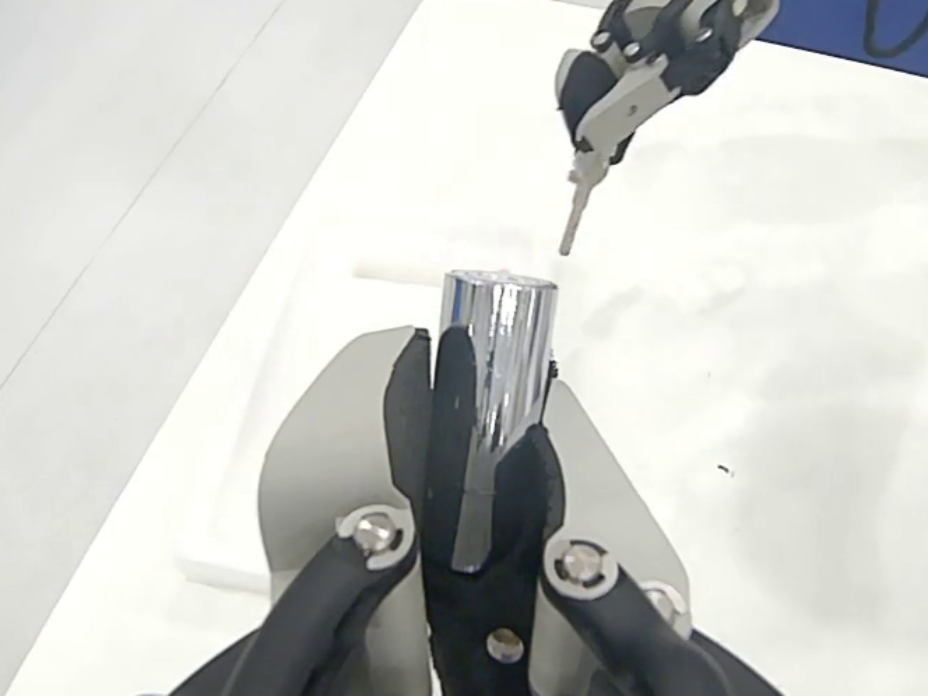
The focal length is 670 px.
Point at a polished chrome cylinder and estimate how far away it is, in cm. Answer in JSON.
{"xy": [503, 313], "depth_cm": 10.7}
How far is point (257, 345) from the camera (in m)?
0.47
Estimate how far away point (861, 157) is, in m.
0.63
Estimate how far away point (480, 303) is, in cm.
10.7
